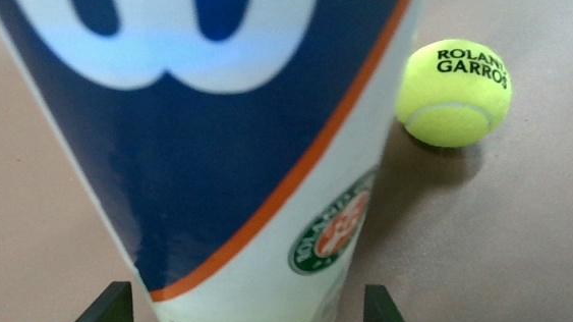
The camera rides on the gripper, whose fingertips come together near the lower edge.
<question>In this picture, the yellow-green tennis ball is left of the gripper or right? Answer in a sentence.</question>
<answer>The answer is right.</answer>
<question>How far does the hand have to reach forward to get level with the yellow-green tennis ball? Tell me briefly.</question>
<answer>6.6 centimeters in the pointing direction.</answer>
